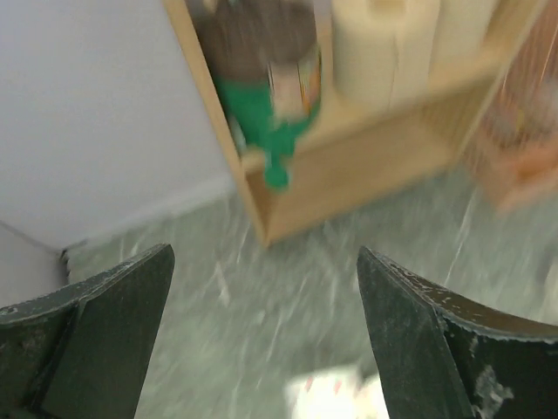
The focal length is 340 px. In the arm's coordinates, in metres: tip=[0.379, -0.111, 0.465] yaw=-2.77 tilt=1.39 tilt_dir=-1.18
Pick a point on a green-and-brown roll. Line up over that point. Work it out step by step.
Green-and-brown roll: pixel (267, 70)
Going straight down, the gripper lands at: (316, 364)
Error right in the image ≈ -0.022 m
Error up in the image ≈ 0.203 m
Image right, in the arm's axes = (cos(yaw), sin(yaw)) = (cos(-2.77), sin(-2.77)) = (-0.932, -0.363)
Image up, in the arm's axes = (-sin(yaw), cos(yaw)) = (0.363, -0.932)
Move = error right × image right + error up × image up = -0.022 × (-0.932, -0.363) + 0.203 × (0.363, -0.932) = (0.094, -0.181) m
New position = tip + move = (0.379, -0.111) + (0.094, -0.181) = (0.473, -0.292) m
Distance to move = √(0.094² + (-0.181)²) = 0.204 m
Lined up before moving (within 0.02 m)? 0.204 ≥ 0.02, so no
